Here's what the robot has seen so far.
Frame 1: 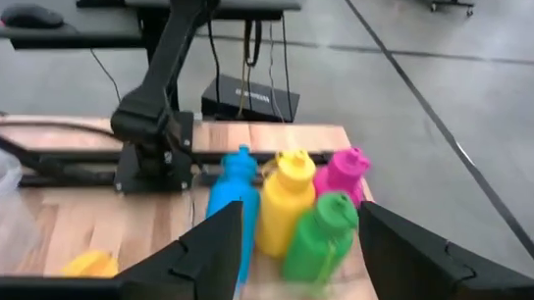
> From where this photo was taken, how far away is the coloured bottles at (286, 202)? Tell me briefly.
Roughly 0.41 m from the viewpoint.
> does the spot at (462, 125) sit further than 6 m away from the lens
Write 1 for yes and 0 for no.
0
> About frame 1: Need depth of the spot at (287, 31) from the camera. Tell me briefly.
Around 3.19 m.
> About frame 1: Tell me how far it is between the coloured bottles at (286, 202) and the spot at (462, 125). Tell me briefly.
~2.55 m
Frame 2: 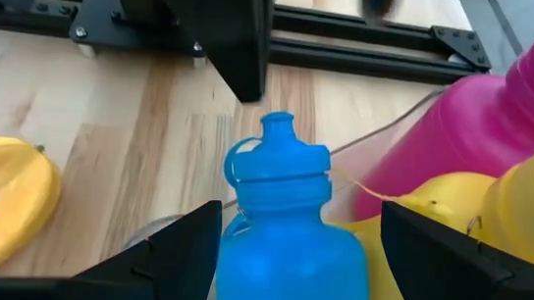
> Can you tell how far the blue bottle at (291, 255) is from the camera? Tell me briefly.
Around 0.12 m.
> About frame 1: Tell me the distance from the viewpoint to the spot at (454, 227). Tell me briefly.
Estimated at 1.71 m.
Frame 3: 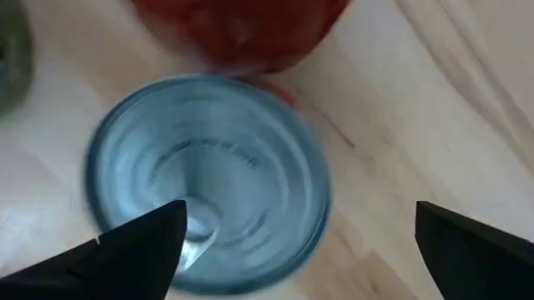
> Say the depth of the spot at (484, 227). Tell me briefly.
It's roughly 0.08 m from the lens.
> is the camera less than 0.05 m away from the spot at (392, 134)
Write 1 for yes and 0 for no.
0
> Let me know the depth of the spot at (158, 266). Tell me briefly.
Depth: 0.09 m.
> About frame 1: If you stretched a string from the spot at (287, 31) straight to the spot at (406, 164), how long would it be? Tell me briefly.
Looks like 1.86 m.
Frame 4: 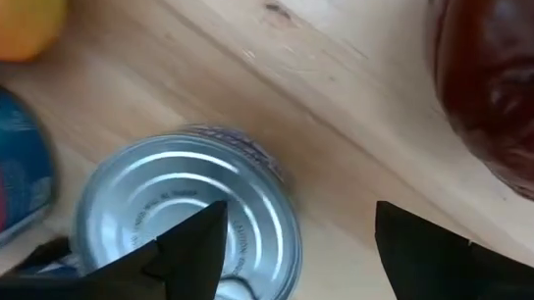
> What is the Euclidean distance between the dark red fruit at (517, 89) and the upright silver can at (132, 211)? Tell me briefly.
Best guess: 0.12 m.
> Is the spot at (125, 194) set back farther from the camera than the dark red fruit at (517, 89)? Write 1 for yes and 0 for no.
1
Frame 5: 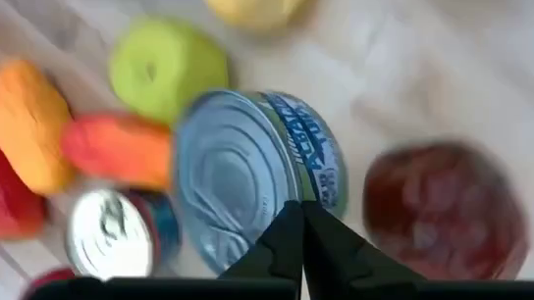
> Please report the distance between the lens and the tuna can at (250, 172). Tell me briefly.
0.13 m from the camera.
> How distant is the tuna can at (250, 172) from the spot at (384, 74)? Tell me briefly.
Close to 0.13 m.
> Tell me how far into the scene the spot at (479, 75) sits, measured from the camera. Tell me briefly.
The spot at (479, 75) sits about 0.19 m away.
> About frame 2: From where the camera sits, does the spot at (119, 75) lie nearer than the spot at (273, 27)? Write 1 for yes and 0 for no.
1
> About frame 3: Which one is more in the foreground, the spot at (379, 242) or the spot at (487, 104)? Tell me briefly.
Closer: the spot at (487, 104)
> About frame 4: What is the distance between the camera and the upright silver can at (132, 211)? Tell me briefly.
0.12 m or so.
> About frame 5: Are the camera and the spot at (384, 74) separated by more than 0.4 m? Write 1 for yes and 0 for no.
0
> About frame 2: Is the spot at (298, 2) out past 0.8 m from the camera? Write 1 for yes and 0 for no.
0
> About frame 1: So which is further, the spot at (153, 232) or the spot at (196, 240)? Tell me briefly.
The spot at (153, 232) is further.
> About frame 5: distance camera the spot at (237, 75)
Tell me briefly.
Somewhere near 0.24 m.
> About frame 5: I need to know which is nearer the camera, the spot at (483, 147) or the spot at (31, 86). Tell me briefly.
Closer: the spot at (483, 147)
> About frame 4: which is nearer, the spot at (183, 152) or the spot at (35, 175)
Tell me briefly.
The spot at (183, 152) is closest.
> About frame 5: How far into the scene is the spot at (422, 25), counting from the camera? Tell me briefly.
About 0.20 m.
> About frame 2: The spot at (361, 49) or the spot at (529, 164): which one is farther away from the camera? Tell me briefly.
The spot at (361, 49) is the more distant one.
